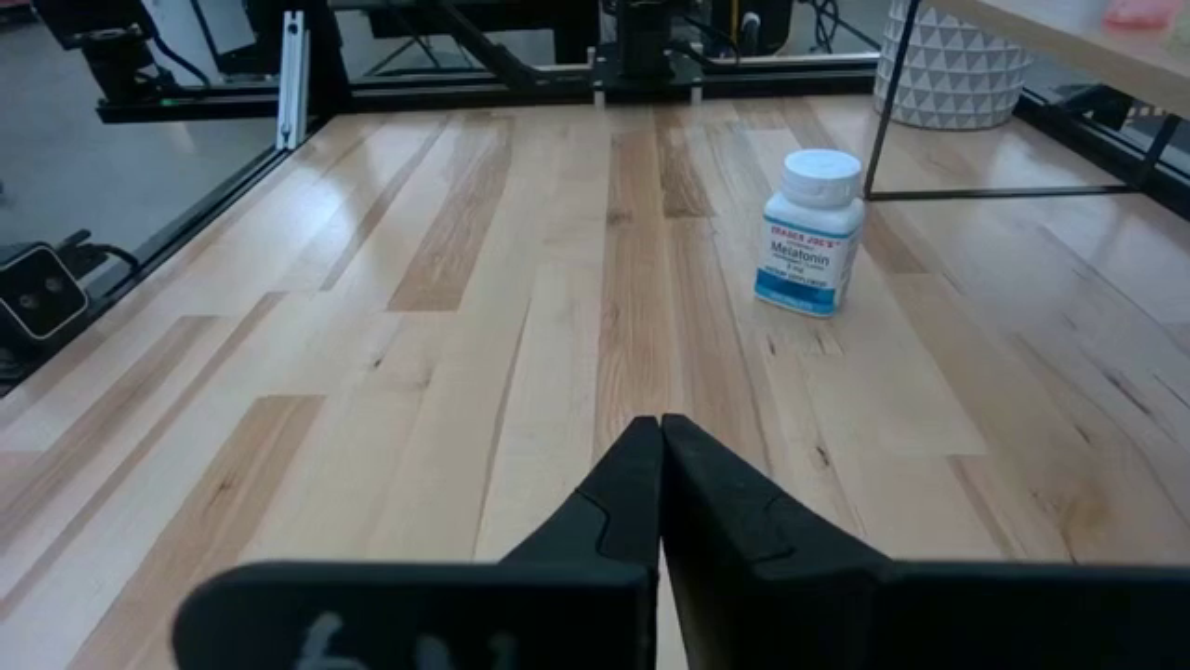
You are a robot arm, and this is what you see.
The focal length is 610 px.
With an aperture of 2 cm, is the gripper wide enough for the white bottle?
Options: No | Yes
No
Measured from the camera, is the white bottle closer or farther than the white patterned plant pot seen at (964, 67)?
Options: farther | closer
closer
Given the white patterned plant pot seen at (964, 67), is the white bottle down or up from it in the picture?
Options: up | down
down
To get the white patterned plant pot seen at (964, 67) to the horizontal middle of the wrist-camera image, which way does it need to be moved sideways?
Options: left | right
left
